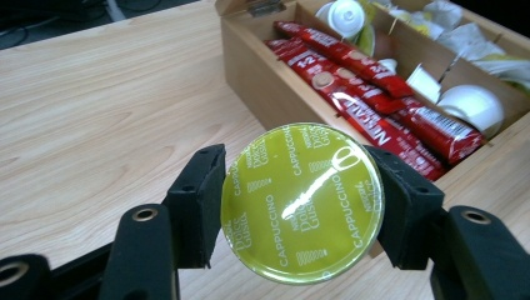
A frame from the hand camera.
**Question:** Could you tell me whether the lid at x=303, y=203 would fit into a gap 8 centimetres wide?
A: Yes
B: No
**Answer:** A: Yes

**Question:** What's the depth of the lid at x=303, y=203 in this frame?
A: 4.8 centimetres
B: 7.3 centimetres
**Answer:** B: 7.3 centimetres

